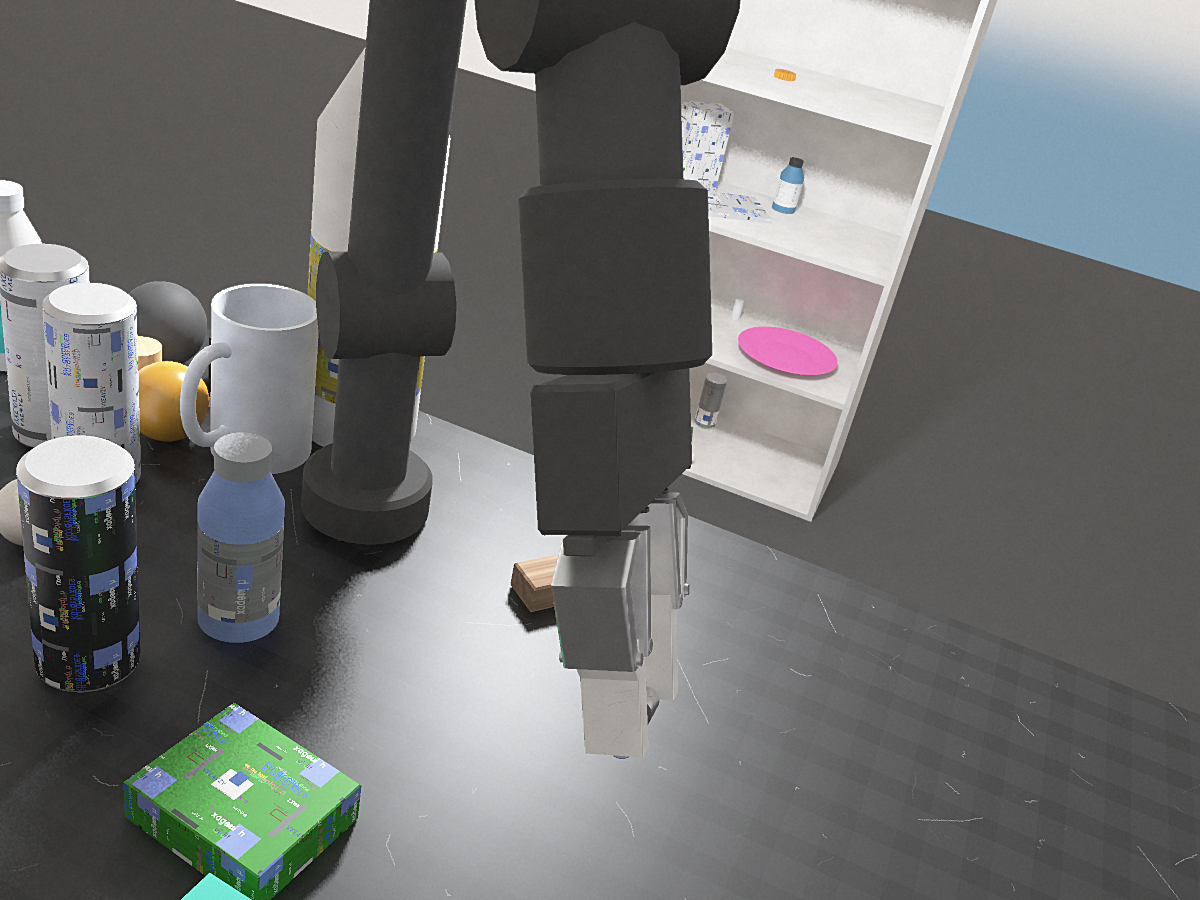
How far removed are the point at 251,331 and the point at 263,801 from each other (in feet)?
1.075

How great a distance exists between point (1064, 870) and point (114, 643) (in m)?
0.529

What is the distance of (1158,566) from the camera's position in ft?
8.830

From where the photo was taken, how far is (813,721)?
702mm

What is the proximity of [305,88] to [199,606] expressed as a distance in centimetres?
436.4

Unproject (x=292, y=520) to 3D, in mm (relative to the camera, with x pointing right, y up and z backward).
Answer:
(-207, -47, -775)

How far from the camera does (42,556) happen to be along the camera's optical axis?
0.565 m

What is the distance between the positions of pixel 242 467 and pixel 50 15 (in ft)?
16.662

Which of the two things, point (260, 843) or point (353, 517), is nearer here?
point (260, 843)

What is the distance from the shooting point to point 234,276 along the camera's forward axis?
10.137ft

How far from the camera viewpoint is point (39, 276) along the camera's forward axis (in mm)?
722

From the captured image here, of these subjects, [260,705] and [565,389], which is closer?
[565,389]

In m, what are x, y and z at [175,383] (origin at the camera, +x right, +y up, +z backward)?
(-0.293, 0.046, -0.796)

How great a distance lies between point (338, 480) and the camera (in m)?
0.764

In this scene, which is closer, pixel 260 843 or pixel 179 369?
pixel 260 843

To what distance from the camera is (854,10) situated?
2.373 m

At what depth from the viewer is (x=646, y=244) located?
378 mm
